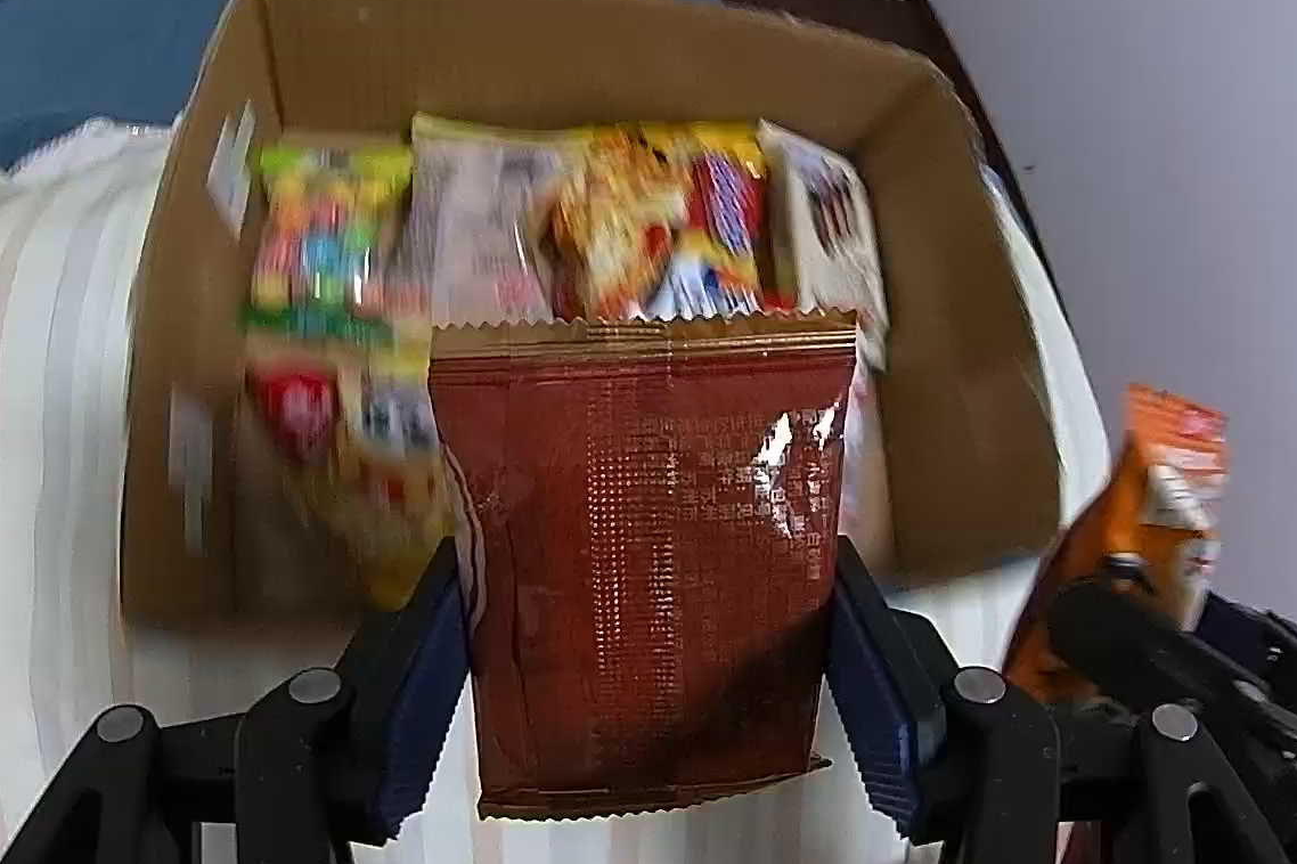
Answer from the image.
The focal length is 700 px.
The true width of the dark red-brown snack packet is 0.054 m.
The distance from the camera to the dark red-brown snack packet comes out to 0.099 m.
The Euclidean distance from the cardboard box near 310,50 to the small snack near 823,236 measures 0.253 m.
